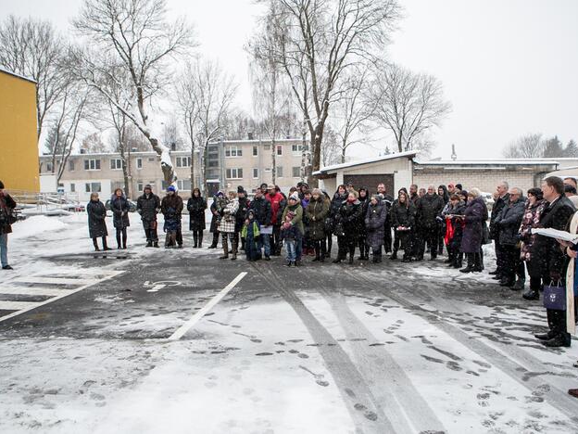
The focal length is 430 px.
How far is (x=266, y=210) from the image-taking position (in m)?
11.2

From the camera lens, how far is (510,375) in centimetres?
402

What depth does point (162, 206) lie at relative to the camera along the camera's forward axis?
14.0 meters

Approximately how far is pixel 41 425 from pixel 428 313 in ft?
15.8

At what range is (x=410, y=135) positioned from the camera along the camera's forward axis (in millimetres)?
46860

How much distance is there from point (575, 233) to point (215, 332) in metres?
4.29

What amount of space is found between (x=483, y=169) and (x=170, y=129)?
60.2 metres

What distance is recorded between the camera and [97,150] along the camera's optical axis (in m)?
71.2

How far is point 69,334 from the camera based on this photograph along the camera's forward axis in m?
5.66

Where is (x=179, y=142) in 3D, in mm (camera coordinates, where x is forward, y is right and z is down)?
(73299, -18011, -12338)

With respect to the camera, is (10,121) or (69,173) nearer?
(10,121)

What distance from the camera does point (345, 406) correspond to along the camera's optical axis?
3513 millimetres

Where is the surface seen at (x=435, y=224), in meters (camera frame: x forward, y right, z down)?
(11.09, 3.86, 0.21)

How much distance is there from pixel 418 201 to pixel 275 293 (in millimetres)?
5405

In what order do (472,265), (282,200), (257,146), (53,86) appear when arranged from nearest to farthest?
(472,265) → (282,200) → (53,86) → (257,146)

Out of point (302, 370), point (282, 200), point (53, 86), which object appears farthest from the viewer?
point (53, 86)

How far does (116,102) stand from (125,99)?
1.83 meters

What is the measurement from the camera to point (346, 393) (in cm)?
375

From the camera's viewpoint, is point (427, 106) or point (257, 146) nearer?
point (427, 106)

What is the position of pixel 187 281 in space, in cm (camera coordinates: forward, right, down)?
(900, -205, 131)

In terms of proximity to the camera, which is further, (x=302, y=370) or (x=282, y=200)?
(x=282, y=200)

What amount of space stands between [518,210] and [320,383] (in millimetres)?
5710

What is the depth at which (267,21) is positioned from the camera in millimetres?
25156
